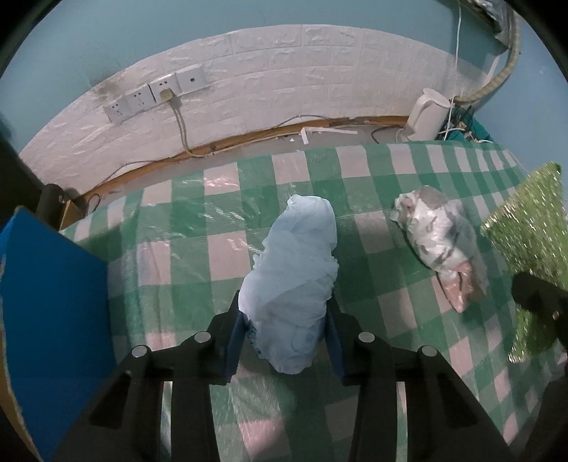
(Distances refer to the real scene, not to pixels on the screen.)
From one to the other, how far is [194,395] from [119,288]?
0.151m

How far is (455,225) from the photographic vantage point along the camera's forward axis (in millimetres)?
132

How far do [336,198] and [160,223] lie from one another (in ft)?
0.483

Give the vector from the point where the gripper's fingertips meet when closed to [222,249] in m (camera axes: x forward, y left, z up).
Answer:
(0.027, 0.045, 0.027)

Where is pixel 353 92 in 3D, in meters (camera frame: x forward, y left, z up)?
(0.629, -0.257, 0.531)

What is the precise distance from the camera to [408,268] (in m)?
0.162

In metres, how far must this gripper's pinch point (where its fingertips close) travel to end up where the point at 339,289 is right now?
0.049

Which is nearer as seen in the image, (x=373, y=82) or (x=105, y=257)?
(x=105, y=257)

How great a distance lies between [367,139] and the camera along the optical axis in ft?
2.433

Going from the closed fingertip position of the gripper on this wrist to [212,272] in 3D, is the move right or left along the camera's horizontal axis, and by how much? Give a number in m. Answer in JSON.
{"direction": "left", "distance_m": 0.050}

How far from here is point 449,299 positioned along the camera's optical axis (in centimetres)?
14.9

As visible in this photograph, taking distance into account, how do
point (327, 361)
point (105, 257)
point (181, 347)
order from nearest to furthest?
point (181, 347), point (327, 361), point (105, 257)

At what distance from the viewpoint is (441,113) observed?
0.528 meters

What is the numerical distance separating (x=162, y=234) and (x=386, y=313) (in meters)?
0.186

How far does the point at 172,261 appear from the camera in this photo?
14.7cm

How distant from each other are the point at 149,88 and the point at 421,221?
0.709m

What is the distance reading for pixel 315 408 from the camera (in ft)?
0.382

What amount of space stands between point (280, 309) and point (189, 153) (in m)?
0.772

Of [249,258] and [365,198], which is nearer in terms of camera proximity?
[249,258]

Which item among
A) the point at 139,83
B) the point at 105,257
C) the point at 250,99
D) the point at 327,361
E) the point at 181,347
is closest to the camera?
the point at 181,347

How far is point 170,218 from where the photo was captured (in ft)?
0.523

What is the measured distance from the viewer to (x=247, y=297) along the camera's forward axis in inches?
3.76

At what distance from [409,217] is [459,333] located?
12.3 centimetres

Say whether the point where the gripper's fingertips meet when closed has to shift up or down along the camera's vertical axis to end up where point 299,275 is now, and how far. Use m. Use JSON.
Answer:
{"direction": "up", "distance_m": 0.019}

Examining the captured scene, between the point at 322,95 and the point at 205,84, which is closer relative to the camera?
the point at 205,84

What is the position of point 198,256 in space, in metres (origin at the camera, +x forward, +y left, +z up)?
(0.152, 0.062, -0.013)

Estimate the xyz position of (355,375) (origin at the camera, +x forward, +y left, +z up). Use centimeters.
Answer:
(6.2, -2.5, -4.7)
